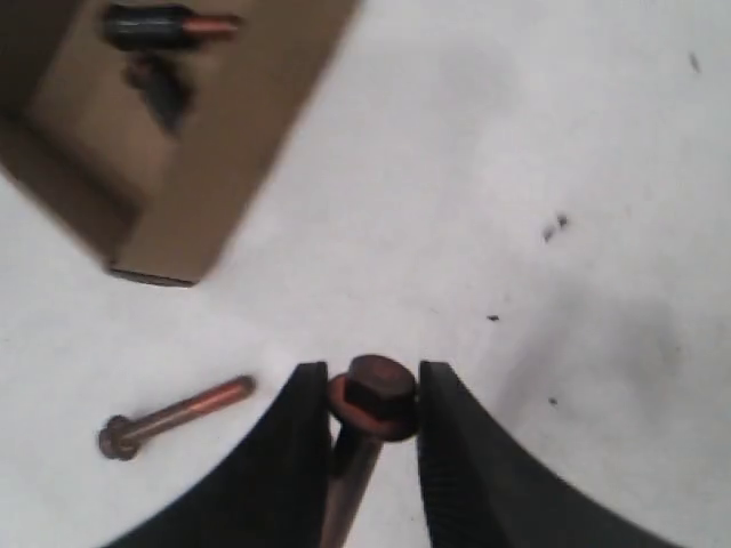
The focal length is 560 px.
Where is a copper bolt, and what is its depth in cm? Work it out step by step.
Location: (122, 436)
Edge pixels: (100, 449), (234, 378)
Span in the image = √((234 − 100)² + (449 − 378)²) = 152 px
Physical span ≈ 7.0 cm
Distance from the camera = focal length × physical span / span in the image = 560 × 7.0 / 152 = 25.8 cm
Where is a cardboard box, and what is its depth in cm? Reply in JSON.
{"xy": [99, 179], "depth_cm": 31.1}
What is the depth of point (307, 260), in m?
0.263
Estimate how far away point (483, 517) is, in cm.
6.5
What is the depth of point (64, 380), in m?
0.300
